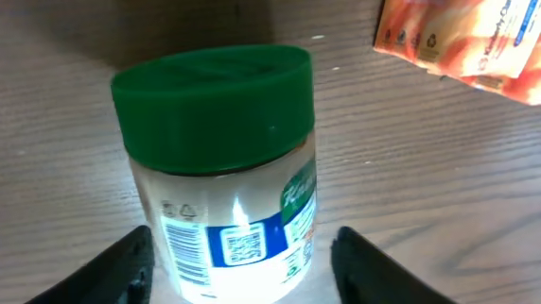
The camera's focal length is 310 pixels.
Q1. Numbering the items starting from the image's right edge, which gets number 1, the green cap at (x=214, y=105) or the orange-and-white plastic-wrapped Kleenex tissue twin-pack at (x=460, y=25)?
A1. the orange-and-white plastic-wrapped Kleenex tissue twin-pack

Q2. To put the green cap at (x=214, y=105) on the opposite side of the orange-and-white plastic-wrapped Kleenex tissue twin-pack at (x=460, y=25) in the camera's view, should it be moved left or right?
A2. right

